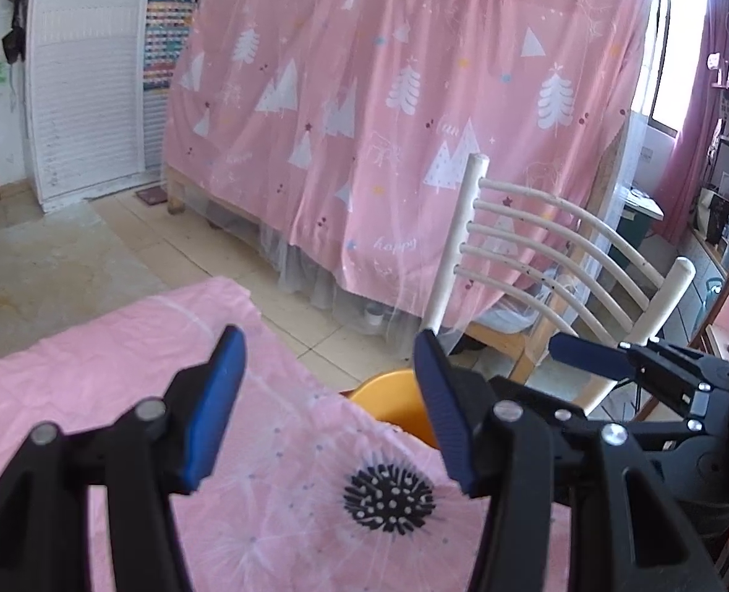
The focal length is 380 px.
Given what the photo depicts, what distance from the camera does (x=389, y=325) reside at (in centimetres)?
133.2

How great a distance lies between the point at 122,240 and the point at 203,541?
6.246 feet

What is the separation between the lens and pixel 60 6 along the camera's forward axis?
1.092m

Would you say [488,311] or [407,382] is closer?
[407,382]

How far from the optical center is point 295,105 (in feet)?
4.255

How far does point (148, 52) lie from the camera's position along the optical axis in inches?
68.88

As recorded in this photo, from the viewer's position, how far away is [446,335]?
118.2 centimetres

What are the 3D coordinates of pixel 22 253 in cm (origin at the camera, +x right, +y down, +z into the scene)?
(-171.4, -14.9, 134.4)

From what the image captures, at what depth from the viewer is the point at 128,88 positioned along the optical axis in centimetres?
177.1

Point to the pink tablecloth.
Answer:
(14,445)

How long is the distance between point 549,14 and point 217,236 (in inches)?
68.72

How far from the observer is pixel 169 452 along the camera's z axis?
0.069m

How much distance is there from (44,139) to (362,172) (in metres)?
1.902

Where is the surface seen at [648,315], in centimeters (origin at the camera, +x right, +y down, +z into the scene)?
(34.7, 3.6, 37.0)

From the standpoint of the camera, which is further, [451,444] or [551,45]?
[551,45]

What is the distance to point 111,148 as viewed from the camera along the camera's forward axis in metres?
1.886

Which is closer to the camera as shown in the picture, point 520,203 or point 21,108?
point 520,203

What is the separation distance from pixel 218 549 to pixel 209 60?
1.872 metres
